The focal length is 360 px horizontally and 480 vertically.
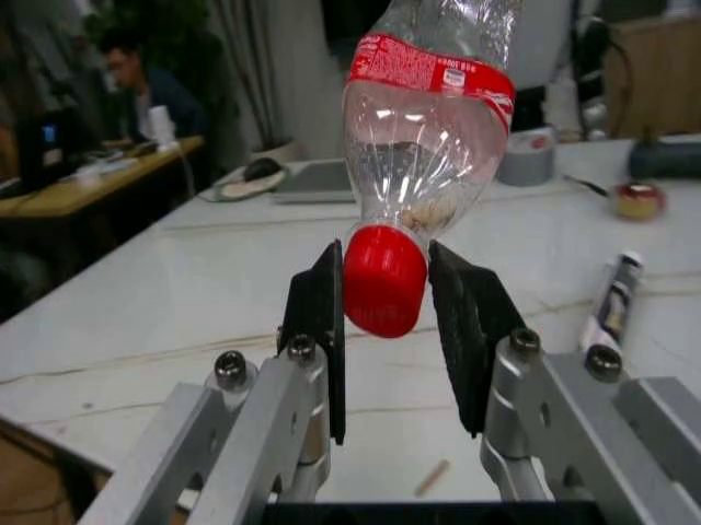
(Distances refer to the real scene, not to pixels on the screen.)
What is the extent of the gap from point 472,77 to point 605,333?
0.274m

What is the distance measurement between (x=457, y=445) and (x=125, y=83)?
2.509 metres

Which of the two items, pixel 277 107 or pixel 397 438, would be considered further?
pixel 277 107

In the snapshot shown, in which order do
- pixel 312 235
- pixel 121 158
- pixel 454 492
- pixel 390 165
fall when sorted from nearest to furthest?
pixel 390 165 < pixel 454 492 < pixel 312 235 < pixel 121 158

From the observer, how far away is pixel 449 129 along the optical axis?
0.472ft

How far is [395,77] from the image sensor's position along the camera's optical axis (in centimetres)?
15.0

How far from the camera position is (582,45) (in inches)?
32.09

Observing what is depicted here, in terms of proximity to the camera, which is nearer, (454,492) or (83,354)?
(454,492)

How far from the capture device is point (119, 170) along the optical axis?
1636 millimetres

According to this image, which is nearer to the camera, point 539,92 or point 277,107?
point 539,92

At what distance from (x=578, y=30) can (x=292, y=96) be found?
226.6 centimetres

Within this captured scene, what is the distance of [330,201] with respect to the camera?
767 millimetres

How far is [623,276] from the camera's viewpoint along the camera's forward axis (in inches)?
14.60

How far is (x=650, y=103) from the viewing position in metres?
1.723

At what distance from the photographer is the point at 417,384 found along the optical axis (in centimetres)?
35.6

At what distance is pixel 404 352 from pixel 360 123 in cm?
27.4

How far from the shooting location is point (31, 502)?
133.1 cm

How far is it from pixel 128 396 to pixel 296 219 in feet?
1.309

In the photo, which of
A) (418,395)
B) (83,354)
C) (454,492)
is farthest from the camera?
(83,354)

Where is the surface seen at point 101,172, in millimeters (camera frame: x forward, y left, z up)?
(1627, 1133, 312)

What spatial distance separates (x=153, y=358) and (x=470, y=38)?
18.82 inches

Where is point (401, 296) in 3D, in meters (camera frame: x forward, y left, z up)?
(0.127, -0.020, -0.009)

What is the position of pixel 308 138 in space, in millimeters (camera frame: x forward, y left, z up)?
(2841, 304, 745)
